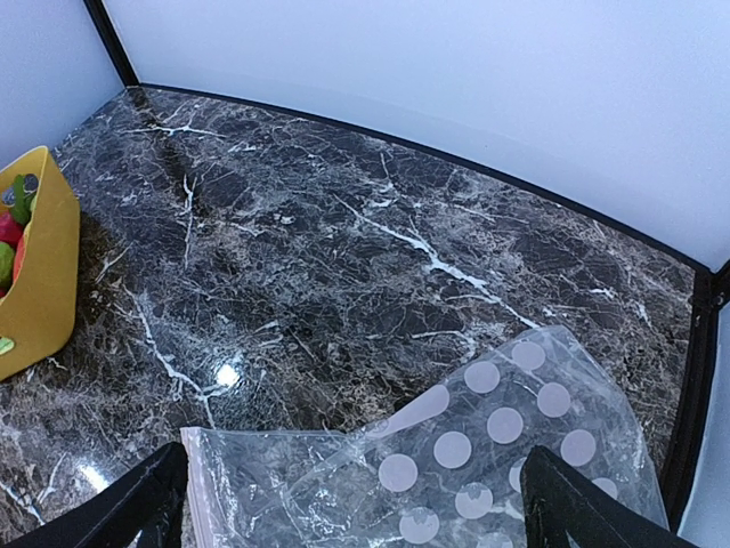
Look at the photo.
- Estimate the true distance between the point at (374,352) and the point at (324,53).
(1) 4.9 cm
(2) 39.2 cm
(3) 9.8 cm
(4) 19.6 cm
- (2)
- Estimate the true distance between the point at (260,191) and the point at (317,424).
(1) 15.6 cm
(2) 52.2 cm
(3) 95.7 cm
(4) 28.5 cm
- (4)
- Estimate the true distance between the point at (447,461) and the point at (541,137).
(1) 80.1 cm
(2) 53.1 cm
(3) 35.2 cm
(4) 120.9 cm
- (3)
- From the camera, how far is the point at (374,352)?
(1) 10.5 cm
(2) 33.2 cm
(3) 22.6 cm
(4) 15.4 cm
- (2)
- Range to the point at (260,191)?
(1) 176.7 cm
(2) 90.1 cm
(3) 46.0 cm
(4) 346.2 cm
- (3)
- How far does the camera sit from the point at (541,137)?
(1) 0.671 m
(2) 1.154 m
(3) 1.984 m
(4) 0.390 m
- (4)
